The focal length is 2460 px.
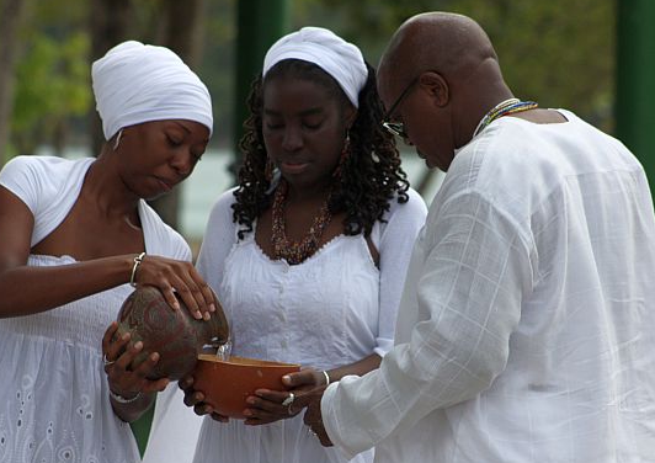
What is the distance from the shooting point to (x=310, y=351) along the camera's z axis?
21.4ft

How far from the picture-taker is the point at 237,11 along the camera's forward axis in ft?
40.4

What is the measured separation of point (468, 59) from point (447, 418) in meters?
0.78

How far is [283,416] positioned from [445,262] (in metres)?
1.31

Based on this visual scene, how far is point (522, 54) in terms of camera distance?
31.4 meters

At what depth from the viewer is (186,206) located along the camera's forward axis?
71765mm

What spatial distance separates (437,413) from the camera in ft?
17.3

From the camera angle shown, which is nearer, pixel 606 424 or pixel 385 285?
pixel 606 424

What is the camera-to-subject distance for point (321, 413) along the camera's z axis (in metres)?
5.56

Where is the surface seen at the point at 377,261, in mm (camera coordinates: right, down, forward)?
(134, 81, 6589)

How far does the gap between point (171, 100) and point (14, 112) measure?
35198 mm

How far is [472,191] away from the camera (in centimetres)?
495

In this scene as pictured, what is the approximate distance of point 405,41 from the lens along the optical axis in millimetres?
5447

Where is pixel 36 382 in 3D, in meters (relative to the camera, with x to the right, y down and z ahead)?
(-0.75, 0.39, 6.33)

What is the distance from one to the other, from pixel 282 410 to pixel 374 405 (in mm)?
925

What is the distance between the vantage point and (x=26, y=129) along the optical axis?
49686 millimetres

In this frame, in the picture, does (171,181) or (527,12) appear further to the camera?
(527,12)

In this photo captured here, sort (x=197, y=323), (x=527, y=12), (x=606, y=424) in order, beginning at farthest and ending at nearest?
(x=527, y=12) → (x=197, y=323) → (x=606, y=424)

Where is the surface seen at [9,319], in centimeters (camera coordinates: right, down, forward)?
(-83, 23, 637)

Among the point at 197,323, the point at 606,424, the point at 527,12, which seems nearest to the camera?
the point at 606,424

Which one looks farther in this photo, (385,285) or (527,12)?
(527,12)

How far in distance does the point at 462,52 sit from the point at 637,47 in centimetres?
528

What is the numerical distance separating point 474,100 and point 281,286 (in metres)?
1.37
